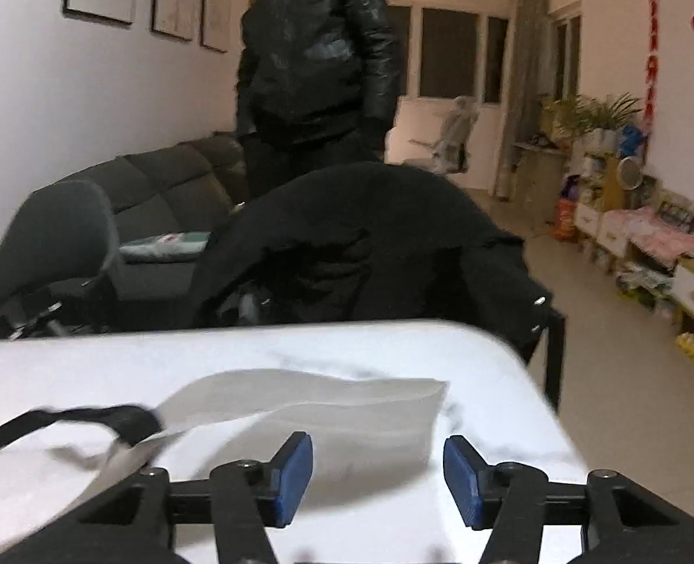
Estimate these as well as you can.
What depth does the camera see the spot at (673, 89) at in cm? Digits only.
197

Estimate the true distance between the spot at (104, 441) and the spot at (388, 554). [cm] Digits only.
19

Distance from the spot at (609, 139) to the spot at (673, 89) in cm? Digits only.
67

